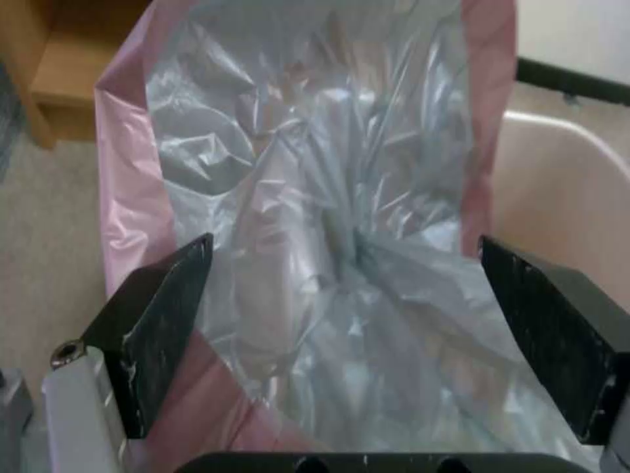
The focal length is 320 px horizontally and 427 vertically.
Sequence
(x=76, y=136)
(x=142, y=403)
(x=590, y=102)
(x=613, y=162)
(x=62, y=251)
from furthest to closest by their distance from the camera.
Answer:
(x=590, y=102) → (x=76, y=136) → (x=62, y=251) → (x=613, y=162) → (x=142, y=403)

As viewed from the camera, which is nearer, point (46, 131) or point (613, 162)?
point (613, 162)

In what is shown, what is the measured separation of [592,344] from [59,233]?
482 mm

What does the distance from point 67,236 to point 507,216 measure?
0.476m

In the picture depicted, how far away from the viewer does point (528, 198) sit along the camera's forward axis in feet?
0.858

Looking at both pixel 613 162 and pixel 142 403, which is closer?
pixel 142 403

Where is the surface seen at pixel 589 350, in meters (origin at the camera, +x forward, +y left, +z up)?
(0.075, -0.064, -0.020)

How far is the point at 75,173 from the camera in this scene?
1.365 feet

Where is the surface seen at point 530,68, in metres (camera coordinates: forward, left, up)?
(0.926, -0.623, 0.367)

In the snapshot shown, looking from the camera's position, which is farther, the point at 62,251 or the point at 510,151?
the point at 62,251

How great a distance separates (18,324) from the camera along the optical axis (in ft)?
1.086

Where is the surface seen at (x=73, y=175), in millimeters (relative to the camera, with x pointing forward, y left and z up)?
(414, 317, 61)

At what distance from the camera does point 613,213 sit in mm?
229

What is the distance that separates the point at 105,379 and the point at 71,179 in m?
0.444

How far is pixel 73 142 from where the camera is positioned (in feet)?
1.421

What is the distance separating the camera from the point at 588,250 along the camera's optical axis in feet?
0.796

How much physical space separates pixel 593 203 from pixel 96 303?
18.75 inches

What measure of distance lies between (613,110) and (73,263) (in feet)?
4.835

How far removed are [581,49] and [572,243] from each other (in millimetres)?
942

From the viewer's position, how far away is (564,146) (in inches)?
9.19

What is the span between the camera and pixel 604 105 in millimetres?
1047

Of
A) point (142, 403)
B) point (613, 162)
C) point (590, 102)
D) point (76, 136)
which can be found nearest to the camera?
point (142, 403)

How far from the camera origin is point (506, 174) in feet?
0.835
